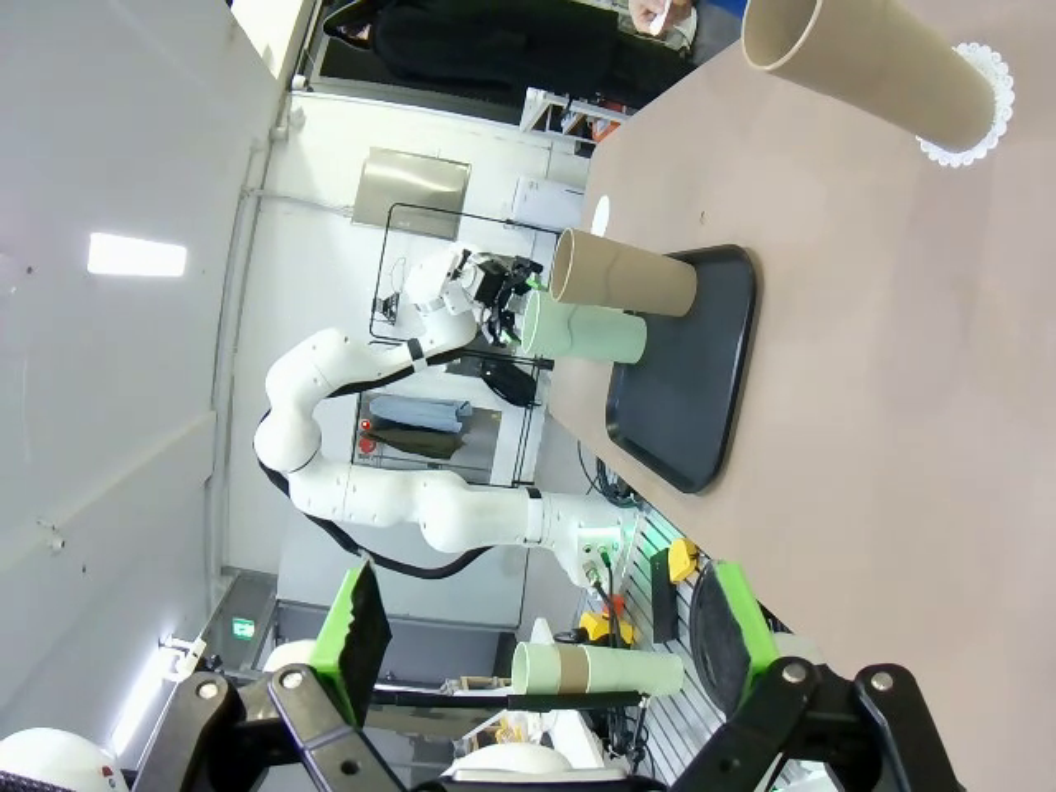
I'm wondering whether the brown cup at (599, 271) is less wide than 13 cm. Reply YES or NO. YES.
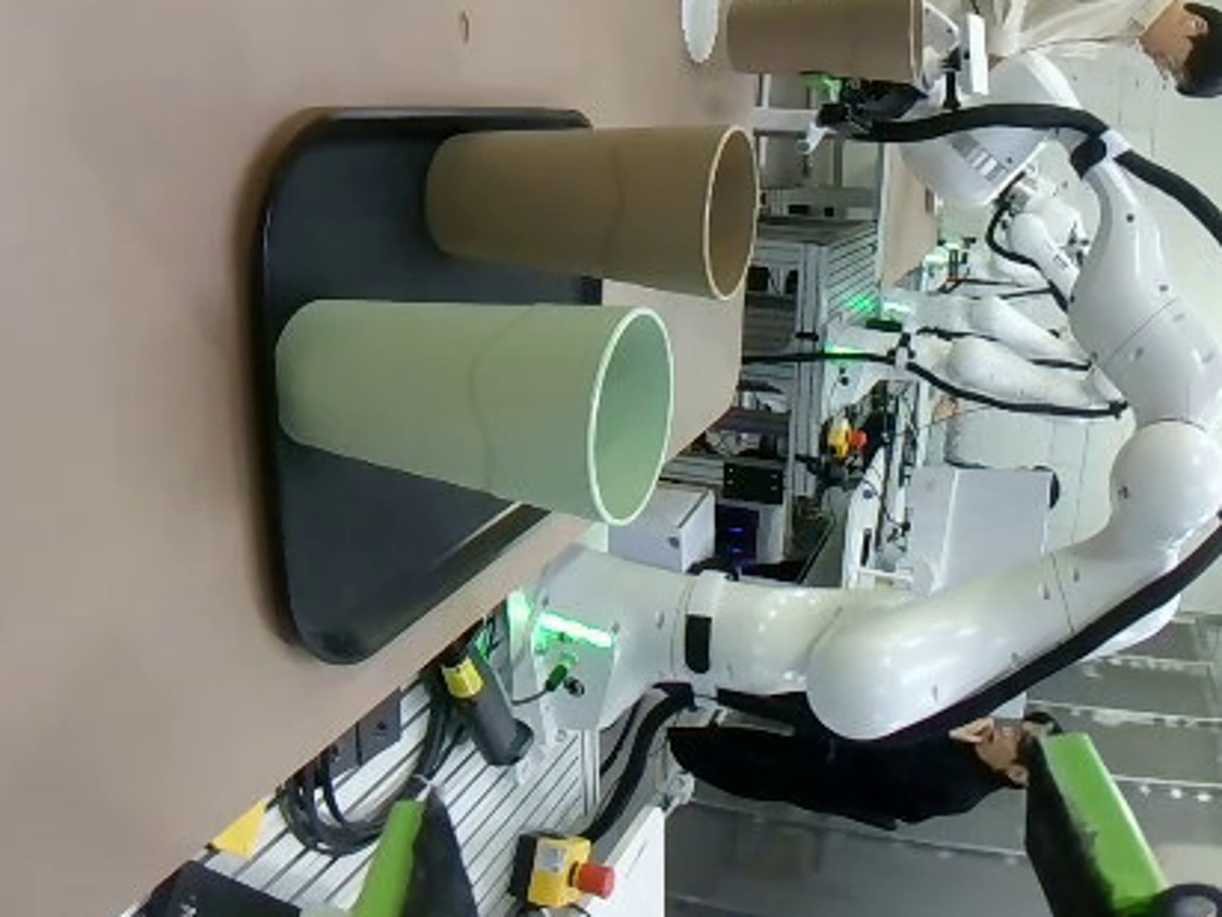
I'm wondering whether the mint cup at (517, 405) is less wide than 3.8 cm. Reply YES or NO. NO.
